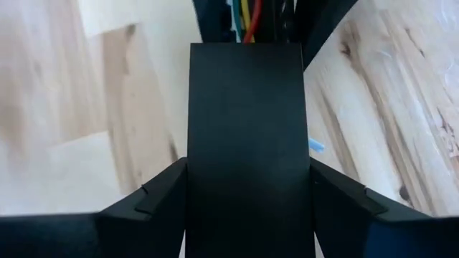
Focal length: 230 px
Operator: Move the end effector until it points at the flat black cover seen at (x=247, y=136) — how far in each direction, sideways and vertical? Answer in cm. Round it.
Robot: Left by 0 cm and up by 2 cm.
